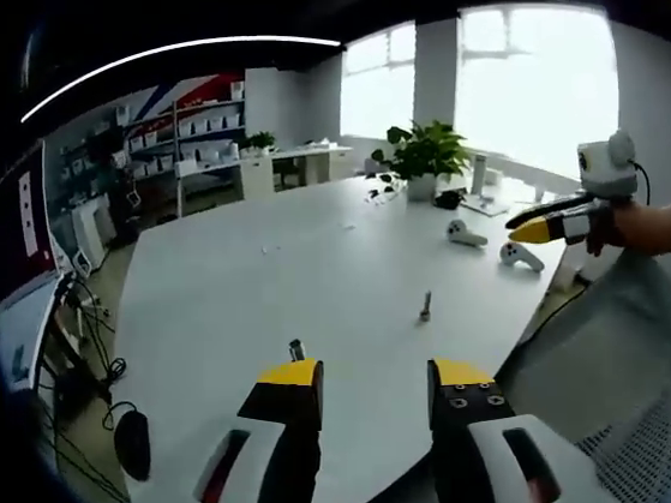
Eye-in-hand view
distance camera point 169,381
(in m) 0.31
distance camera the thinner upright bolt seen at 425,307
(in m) 0.42
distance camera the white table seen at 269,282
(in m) 0.55
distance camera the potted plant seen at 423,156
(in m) 0.95
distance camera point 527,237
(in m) 0.23
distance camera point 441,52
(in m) 2.17
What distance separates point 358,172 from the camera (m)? 4.02
